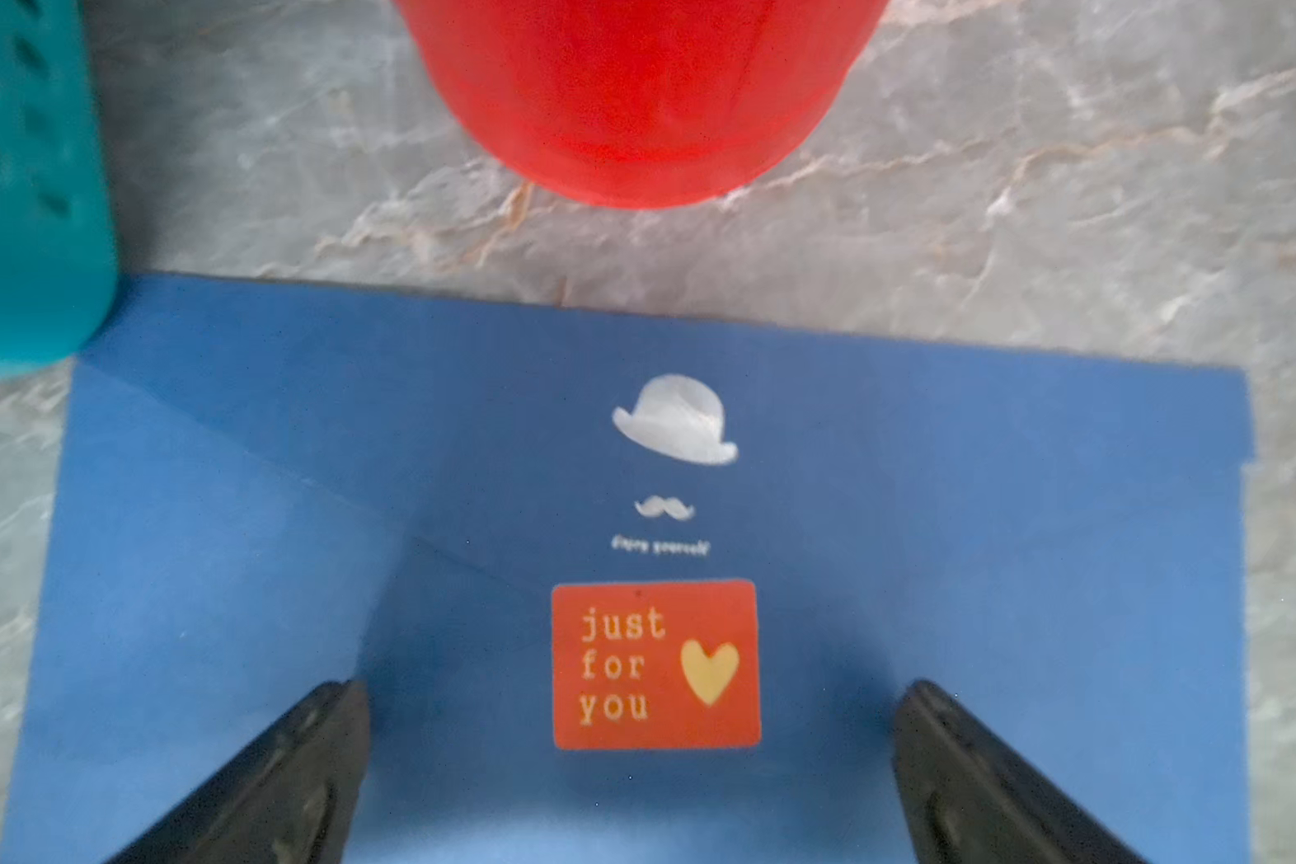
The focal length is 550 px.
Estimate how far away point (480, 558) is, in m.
0.100
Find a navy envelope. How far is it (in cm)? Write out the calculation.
Location: (350, 467)
Endpoints: (44, 584), (1241, 590)
Apparent size = sqrt((1241 - 44)**2 + (590 - 584)**2) = 1197 px
Actual size ~ 21.9 cm
Depth = focal length * actual size / apparent size = 550 * 21.9 / 1197 = 10.1 cm
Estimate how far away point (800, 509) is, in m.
0.102
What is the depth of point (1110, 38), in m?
0.112
